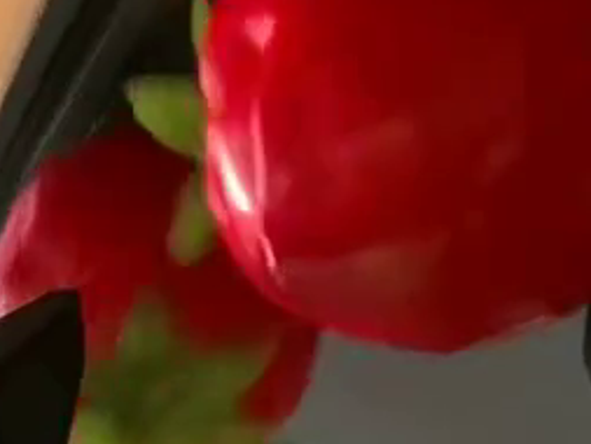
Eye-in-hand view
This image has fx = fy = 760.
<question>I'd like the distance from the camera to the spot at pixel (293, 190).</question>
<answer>Approximately 10.0 centimeters.</answer>
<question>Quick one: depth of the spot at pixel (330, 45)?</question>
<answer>Approximately 9.8 centimeters.</answer>
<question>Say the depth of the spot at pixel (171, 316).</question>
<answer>Approximately 14.2 centimeters.</answer>
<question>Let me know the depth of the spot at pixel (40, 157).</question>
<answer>Approximately 16.5 centimeters.</answer>
